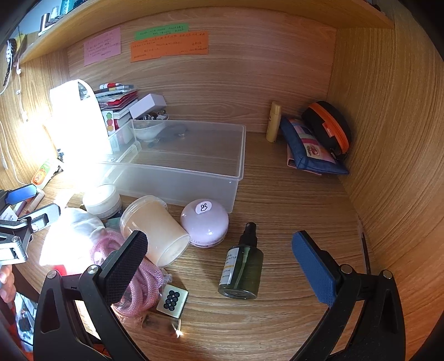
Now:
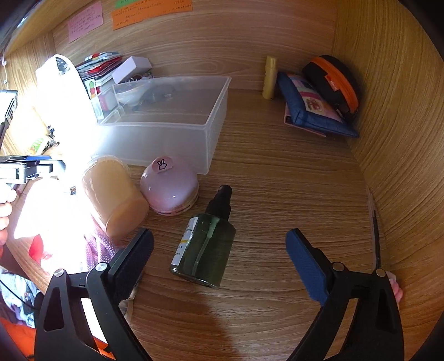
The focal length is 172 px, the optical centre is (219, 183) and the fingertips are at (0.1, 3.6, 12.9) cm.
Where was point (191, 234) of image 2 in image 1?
[235, 261]
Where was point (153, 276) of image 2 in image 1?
[198, 297]
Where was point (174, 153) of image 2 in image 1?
[206, 196]
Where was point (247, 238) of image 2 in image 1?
[268, 261]
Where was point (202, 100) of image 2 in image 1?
[217, 144]
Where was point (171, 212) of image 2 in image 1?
[208, 245]
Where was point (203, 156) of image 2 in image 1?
[231, 199]
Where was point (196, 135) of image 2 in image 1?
[228, 183]
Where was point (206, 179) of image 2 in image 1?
[230, 217]
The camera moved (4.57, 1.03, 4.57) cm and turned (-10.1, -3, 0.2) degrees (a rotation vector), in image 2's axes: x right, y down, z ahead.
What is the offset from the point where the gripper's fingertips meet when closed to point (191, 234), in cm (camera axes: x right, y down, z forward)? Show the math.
Same point in image 1: (235, 261)
Lens distortion: small
Without the rotation = (235, 261) rotated by (10.1, 3, -0.2) degrees = (243, 227)
Shift in x = 243 - 191 = 52 px
Pixels from centre = 243 - 219 = 24 px
Depth = (focal length * move right - pixels from centre * move ahead) / shift = (172 * 4.57 - 24 * 4.57) / 52 = (786.04 - 109.68) / 52 = 676.36 / 52 = 13.0 cm
Right of the camera ~ -2.2 cm
Down from the camera ~ 4.0 cm
Offset = (right, down, depth) - fingertips = (-2.2, 4.0, 13.0) - (0.1, 3.6, 12.9) = (-2.3, 0.4, 0.1) cm
Between the fingers? maybe
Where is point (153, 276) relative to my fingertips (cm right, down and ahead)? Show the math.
Same point in image 1: (198, 297)
Lens distortion: too large to triangulate
Depth by eye ~ 13.2 cm
Right of the camera ~ -6.0 cm
Down from the camera ~ 8.6 cm
Offset = (right, down, depth) - fingertips = (-6.0, 8.6, 13.2) - (0.1, 3.6, 12.9) = (-6.1, 5.0, 0.3) cm
Between the fingers? no
